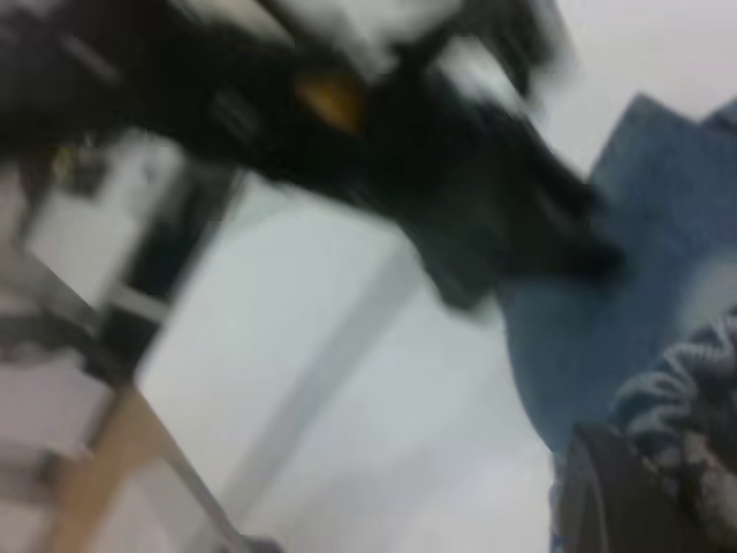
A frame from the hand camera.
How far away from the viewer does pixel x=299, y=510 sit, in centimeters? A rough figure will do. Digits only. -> 64
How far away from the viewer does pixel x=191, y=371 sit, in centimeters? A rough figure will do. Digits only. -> 89
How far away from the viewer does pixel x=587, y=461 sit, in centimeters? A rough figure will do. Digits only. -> 11
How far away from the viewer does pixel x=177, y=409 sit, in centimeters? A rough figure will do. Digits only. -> 88
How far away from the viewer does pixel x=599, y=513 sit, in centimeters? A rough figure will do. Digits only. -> 9
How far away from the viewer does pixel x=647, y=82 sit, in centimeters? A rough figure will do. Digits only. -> 55
